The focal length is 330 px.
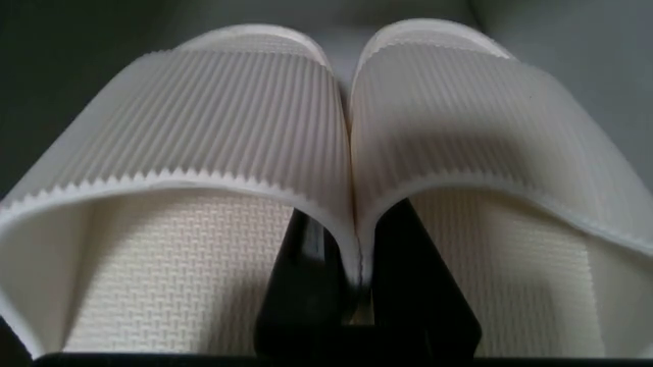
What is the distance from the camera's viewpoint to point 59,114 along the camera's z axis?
0.203 metres

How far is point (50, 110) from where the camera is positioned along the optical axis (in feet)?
0.670

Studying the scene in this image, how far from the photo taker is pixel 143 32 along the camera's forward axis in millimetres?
245

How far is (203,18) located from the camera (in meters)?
0.254
